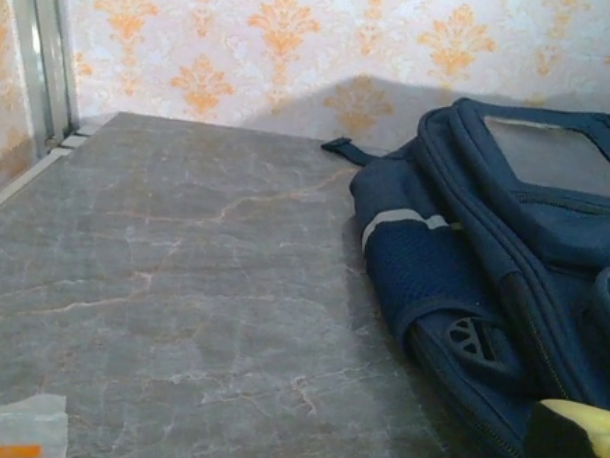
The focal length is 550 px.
The side-to-side move that centers the gripper on the bag near (528, 234) is 12.8 centimetres right.
Looking down the gripper's axis, the fingertips are behind the bag near (528, 234) by 16.0 centimetres.
